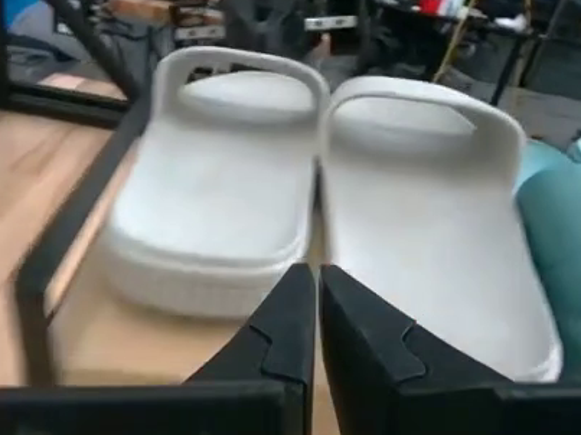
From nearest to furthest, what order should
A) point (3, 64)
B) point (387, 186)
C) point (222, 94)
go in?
point (387, 186) → point (222, 94) → point (3, 64)

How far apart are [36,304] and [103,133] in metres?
0.539

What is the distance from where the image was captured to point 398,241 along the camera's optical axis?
0.634ft

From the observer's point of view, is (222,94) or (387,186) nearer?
(387,186)

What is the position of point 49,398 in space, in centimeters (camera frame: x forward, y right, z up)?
(3.5, -1.8, -1.4)

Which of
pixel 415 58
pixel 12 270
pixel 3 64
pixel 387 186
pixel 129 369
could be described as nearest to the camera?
pixel 129 369

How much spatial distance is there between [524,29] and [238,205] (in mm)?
4592

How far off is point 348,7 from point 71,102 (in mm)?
419

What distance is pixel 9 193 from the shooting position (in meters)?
0.464

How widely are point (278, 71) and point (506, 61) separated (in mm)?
4742

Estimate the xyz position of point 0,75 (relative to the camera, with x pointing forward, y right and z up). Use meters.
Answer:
(0.602, -0.383, 0.188)

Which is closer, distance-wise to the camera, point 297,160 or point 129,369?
point 129,369

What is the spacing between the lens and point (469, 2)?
12.973 feet

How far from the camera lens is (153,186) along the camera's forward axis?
7.57 inches

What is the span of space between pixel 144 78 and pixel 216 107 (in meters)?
1.480

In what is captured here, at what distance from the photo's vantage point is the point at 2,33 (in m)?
0.574

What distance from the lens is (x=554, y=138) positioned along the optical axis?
3894 mm

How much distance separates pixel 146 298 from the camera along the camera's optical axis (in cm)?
16.0

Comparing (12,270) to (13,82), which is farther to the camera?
(13,82)

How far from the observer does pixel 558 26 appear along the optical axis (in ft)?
13.444

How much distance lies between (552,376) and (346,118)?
0.159 m

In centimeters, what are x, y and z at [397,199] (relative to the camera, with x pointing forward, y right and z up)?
(22.1, 5.0, 0.9)

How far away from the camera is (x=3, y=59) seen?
59.2 cm
